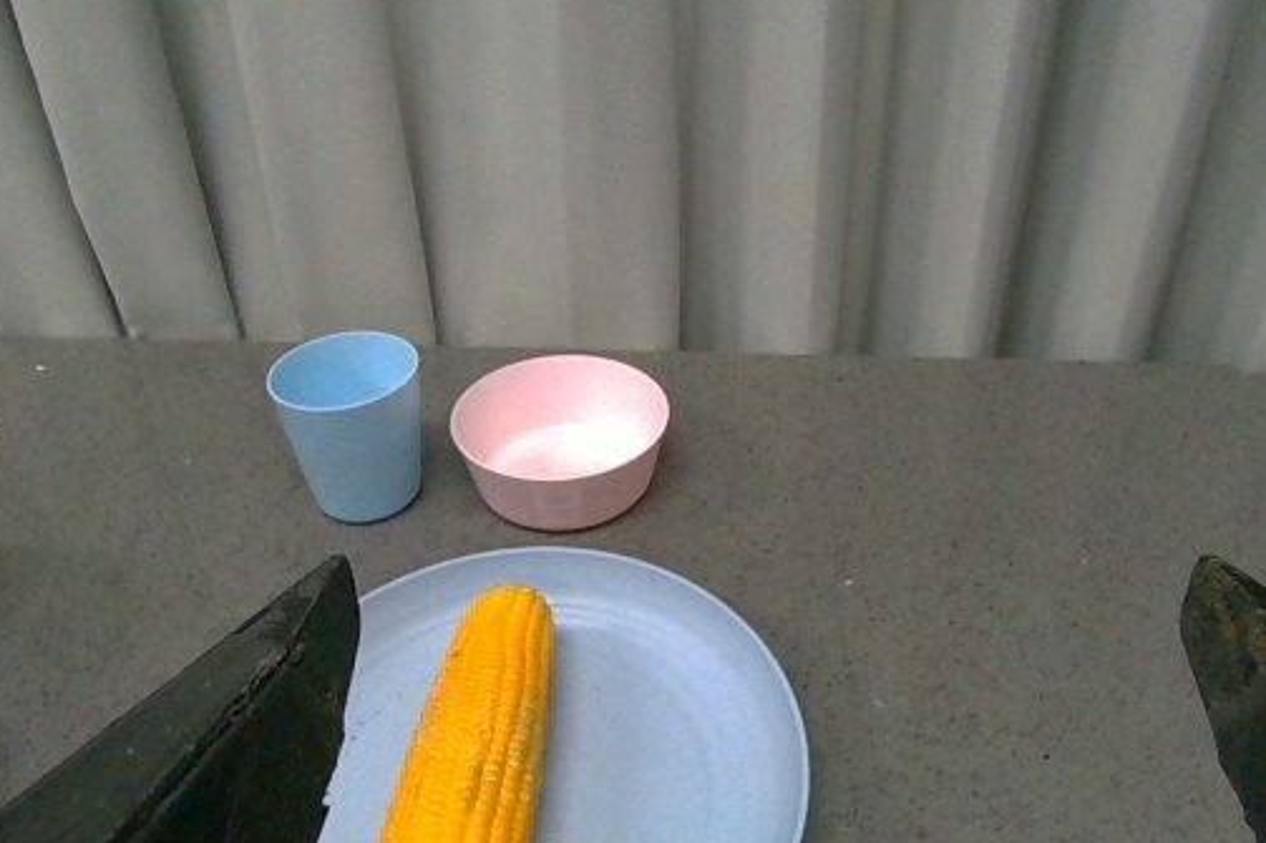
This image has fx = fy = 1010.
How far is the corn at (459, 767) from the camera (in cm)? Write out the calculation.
Actual size ≈ 5.0 cm
Edge pixels: (406, 759), (543, 782)
Size in the image = √((543 − 406)² + (782 − 759)²) = 139 px
Distance from the camera = focal length × actual size ÷ size in the image = 1010 × 5.0 ÷ 139 = 36.3 cm
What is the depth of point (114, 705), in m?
0.44
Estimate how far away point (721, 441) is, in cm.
60.7
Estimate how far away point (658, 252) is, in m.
0.68
